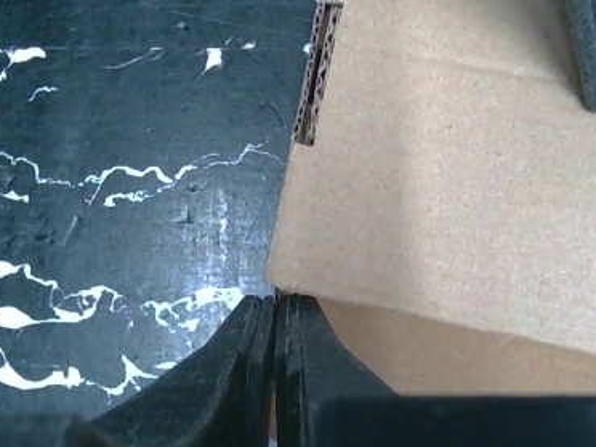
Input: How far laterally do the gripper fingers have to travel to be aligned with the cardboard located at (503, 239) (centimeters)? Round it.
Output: right 5 cm
